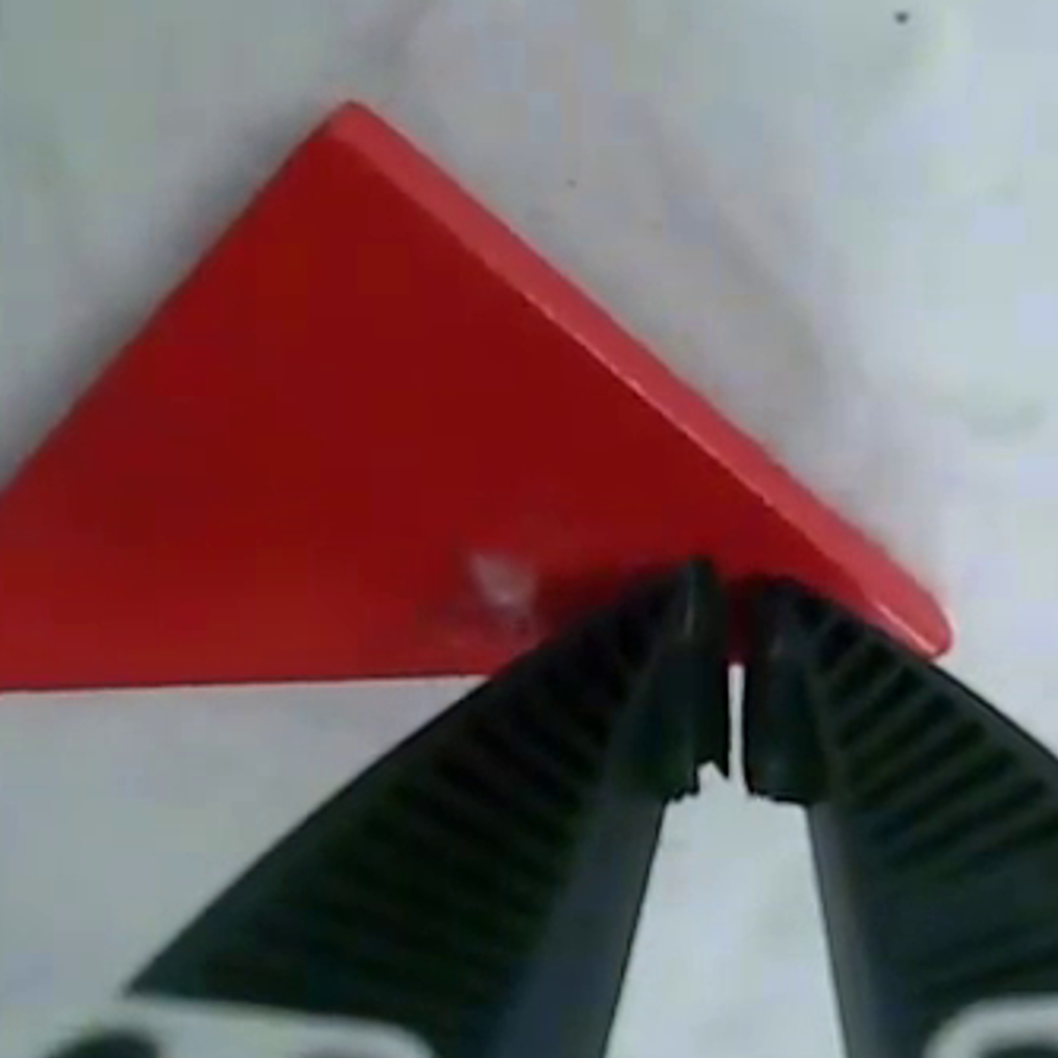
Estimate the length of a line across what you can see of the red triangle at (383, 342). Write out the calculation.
True size: about 4.9 cm
Opposite edges: (373, 114), (399, 677)
Size in the image = sqrt((399 - 373)^2 + (677 - 114)^2) = 564 px
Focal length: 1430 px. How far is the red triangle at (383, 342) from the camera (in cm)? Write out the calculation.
Distance from the camera = focal length * true size / size in the image = 1430 * 4.9 / 564 = 12.4 cm
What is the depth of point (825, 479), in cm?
12.8
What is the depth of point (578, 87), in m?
0.117
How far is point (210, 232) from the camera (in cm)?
12.0
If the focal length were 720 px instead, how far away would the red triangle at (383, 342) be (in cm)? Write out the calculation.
Distance from the camera = focal length * true size / size in the image = 720 * 4.9 / 564 = 6.3 cm
